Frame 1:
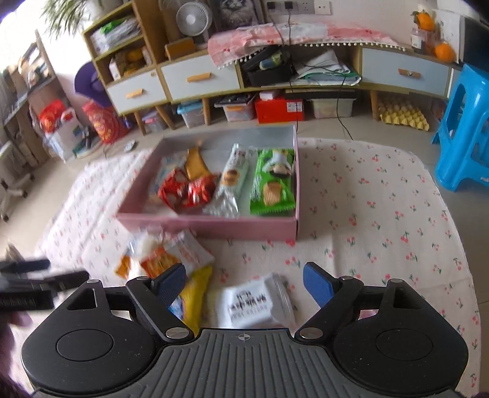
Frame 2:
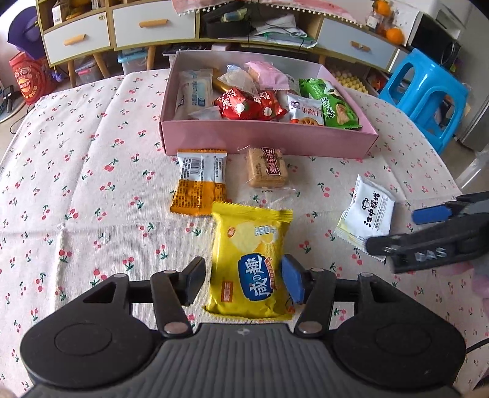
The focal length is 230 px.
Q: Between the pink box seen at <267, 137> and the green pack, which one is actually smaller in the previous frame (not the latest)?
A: green pack
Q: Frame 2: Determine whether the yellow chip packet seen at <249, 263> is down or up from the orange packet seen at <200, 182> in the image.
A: down
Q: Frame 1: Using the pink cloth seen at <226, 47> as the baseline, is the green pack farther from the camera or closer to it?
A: closer
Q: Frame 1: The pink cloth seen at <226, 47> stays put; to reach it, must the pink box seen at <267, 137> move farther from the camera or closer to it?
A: farther
